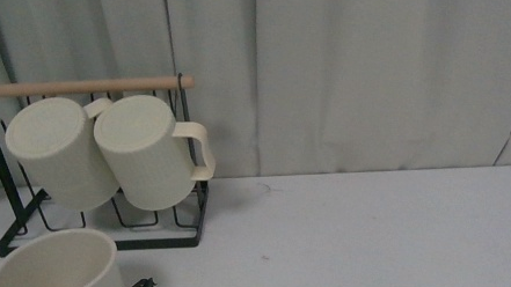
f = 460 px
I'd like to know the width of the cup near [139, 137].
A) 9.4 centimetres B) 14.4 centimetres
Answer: A
